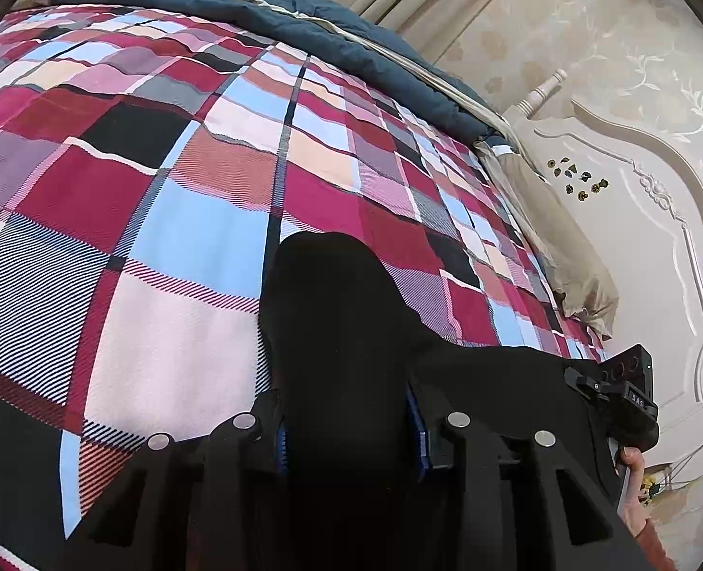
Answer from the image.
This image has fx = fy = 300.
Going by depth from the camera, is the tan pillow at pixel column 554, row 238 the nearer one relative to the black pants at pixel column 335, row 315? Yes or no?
No.

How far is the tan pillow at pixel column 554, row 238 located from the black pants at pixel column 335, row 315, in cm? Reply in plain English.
Straight-line distance, the tan pillow at pixel column 554, row 238 to the black pants at pixel column 335, row 315: 56.5 centimetres.

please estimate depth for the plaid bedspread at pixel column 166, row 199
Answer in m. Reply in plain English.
The camera sees the plaid bedspread at pixel column 166, row 199 at a depth of 0.112 metres.

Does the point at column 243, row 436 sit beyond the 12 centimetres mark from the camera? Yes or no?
No.

